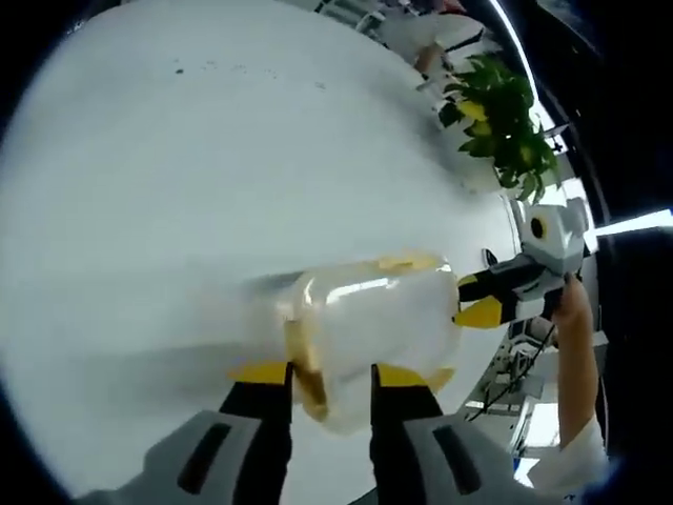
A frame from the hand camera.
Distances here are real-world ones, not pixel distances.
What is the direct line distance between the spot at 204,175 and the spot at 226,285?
roughly 98 millimeters

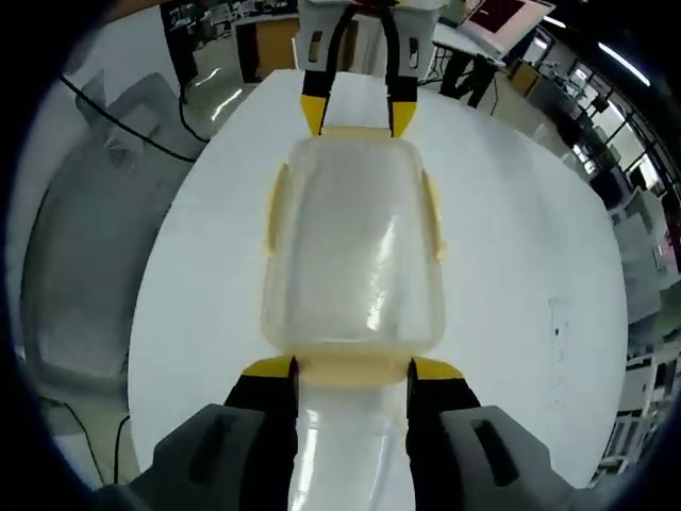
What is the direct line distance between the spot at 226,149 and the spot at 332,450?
roughly 404 millimeters

